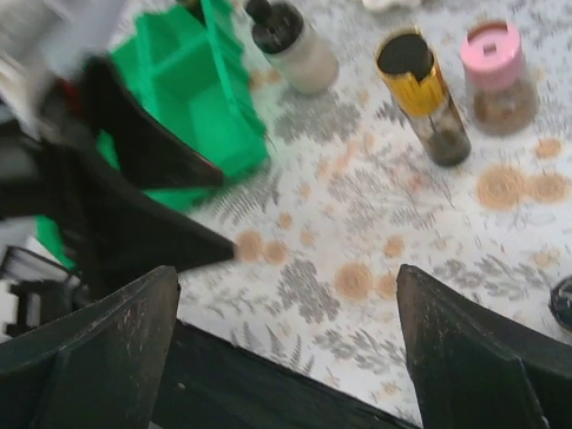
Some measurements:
- 50 centimeters — is the pink-capped jar at (491, 72) closer than that to the camera?
- yes
- Quick one: how much further out is the surface at (386, 114) than the surface at (41, 383), in cm? No need to be exact.
- 46 centimeters
- How far away from the viewer does the surface at (197, 258) sit, in cm? No need to be exact.
- 28 centimeters
- the depth at the surface at (229, 48), in cm? No need to be exact.
- 62 centimeters
- How much depth separates the surface at (460, 147) from the surface at (300, 165), in cm? No need to be exact.
- 12 centimeters
- Quick one: depth of the surface at (438, 289), in cm? No need to be exact.
- 12 centimeters
- Length of the straight line joining the pink-capped jar at (491, 72) and the surface at (300, 165), in cm? No need to be exact.
- 25 centimeters
